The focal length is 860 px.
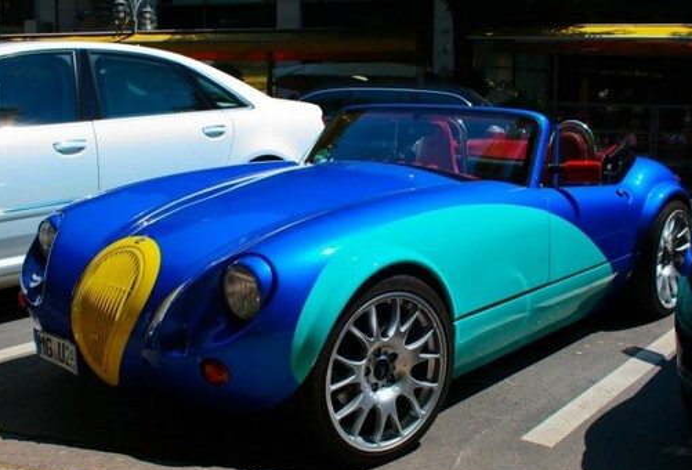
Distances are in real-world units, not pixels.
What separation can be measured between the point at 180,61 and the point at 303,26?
17234mm

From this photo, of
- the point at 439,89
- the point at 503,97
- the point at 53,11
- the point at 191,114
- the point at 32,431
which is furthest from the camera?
the point at 53,11

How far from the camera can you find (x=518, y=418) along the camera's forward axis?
12.4ft

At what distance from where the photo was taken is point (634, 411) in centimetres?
385

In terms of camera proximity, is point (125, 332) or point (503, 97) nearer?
point (125, 332)

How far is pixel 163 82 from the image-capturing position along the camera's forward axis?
579cm

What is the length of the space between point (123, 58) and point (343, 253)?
122 inches

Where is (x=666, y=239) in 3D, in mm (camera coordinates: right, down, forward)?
(1917, 29, 5170)

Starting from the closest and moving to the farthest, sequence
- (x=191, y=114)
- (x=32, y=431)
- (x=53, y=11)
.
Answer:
(x=32, y=431) < (x=191, y=114) < (x=53, y=11)

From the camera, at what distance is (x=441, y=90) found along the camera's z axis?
11.7 meters

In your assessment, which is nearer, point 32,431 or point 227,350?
point 227,350

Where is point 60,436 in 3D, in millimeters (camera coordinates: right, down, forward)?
(-1172, 824, 3549)

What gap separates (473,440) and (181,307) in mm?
1327

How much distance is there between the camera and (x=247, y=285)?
117 inches

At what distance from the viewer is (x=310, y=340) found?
2.97 metres

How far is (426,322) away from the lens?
11.0 ft

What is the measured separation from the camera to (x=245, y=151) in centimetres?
598

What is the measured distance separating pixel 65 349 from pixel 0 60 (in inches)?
91.3

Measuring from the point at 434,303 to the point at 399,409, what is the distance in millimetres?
440

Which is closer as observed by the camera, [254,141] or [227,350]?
[227,350]

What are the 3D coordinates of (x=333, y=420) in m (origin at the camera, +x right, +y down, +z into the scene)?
(-0.04, 0.66, 3.07)

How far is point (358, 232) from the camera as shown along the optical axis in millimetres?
3205

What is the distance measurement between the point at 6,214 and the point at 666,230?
3.81 metres
